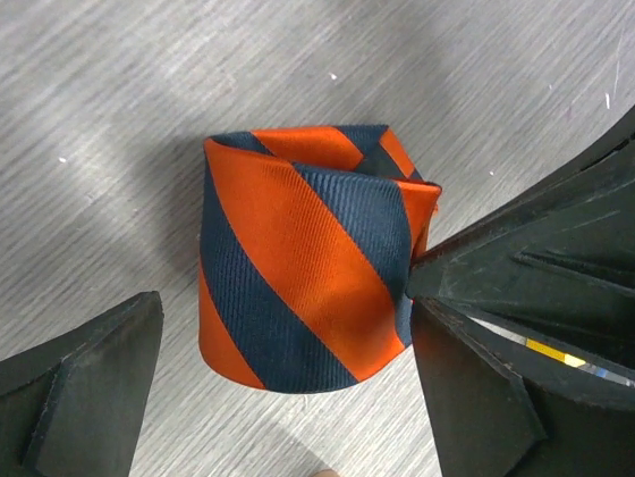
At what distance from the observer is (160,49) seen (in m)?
0.149

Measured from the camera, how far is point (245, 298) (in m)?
0.137

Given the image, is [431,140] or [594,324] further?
[431,140]

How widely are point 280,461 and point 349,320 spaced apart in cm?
10.3

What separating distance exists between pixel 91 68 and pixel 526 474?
0.146m

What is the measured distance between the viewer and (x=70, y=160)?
0.142 m

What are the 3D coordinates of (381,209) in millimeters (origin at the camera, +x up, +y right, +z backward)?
(8, 18, -139)

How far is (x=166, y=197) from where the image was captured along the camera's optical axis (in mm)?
160

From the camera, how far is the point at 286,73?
0.571 ft

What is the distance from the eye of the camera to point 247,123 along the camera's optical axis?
0.170m

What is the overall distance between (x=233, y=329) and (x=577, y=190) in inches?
4.07

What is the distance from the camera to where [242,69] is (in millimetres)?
165

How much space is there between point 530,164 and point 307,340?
17.7 cm

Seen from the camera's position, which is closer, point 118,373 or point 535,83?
point 118,373

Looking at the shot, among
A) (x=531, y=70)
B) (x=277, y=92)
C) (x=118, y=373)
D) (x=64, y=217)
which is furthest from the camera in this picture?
(x=531, y=70)

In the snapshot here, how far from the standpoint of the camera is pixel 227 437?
0.193 meters

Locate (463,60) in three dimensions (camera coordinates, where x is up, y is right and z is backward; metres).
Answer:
(0.078, 0.064, -0.218)

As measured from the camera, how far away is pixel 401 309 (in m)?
0.157

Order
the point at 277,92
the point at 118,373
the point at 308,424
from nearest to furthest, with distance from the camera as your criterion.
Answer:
1. the point at 118,373
2. the point at 277,92
3. the point at 308,424

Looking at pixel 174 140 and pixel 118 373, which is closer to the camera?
pixel 118 373

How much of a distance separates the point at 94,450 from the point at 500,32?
0.228m

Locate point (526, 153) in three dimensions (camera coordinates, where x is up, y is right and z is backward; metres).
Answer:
(0.043, 0.106, -0.255)

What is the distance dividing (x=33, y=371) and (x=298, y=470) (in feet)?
0.530
